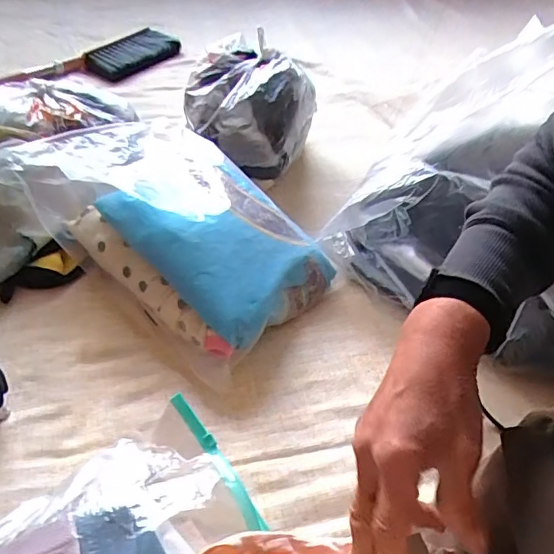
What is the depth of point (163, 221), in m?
0.577
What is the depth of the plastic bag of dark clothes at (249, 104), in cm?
76.3
